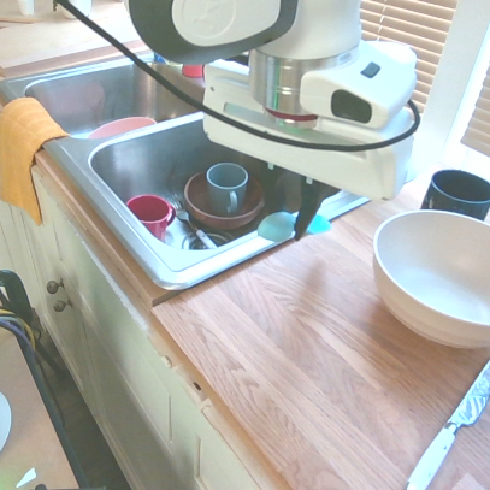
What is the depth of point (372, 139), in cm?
36.5
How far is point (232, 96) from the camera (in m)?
0.444
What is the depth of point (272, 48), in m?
0.353
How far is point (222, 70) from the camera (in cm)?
44.8
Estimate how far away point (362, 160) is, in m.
0.388
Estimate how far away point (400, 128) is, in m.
0.361
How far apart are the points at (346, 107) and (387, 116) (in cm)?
3.0
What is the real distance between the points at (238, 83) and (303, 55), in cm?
9.0
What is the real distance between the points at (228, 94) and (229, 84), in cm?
1.0
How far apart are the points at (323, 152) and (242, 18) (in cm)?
15.5
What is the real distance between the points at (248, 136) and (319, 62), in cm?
12.4
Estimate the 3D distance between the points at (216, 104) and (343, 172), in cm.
13.8
